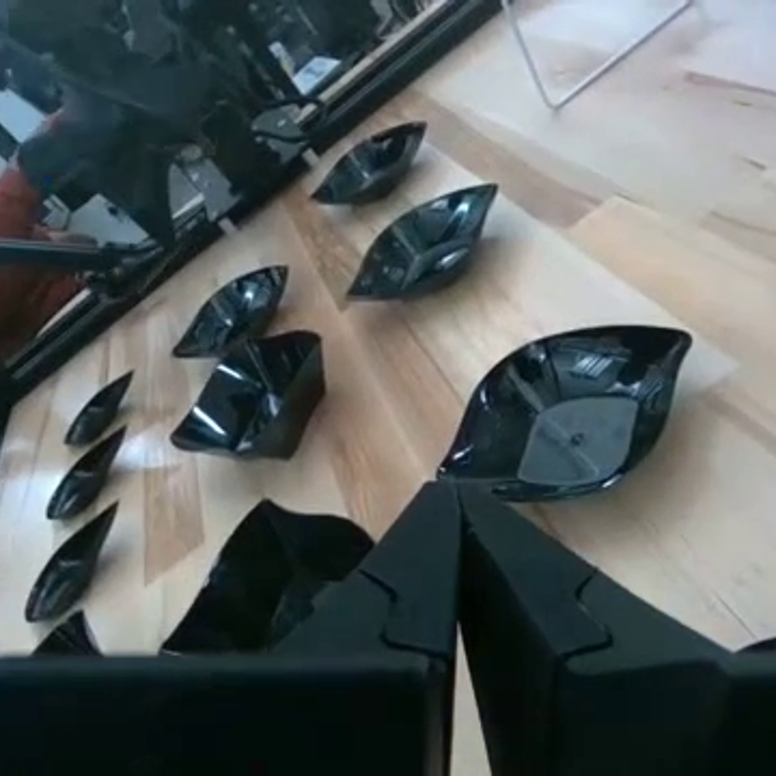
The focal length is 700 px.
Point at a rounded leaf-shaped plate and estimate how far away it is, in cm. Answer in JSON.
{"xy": [371, 169], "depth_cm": 57.2}
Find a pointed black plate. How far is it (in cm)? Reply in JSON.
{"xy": [567, 410], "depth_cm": 27.8}
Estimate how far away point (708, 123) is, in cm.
37.1
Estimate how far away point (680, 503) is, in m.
0.247
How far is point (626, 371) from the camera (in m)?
0.269
